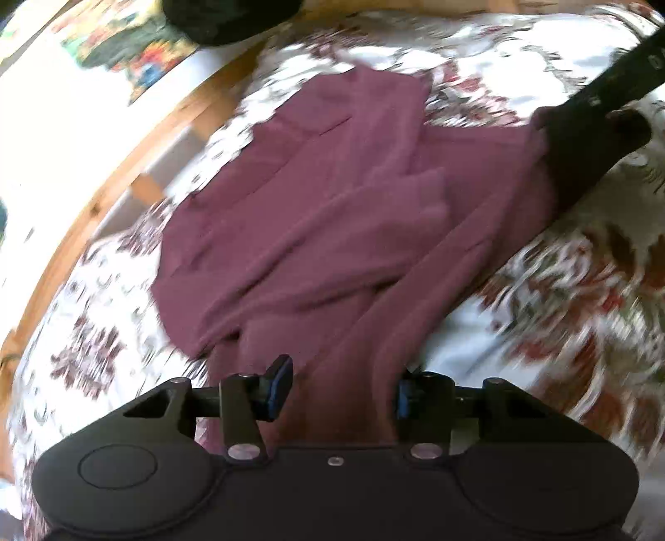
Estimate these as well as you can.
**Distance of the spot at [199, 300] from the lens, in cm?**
32.3 cm

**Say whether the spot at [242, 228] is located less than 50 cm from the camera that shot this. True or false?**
true

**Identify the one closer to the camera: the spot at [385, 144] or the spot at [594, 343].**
the spot at [594, 343]

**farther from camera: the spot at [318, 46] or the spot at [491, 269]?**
the spot at [318, 46]

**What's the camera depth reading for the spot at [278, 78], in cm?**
46.5 cm

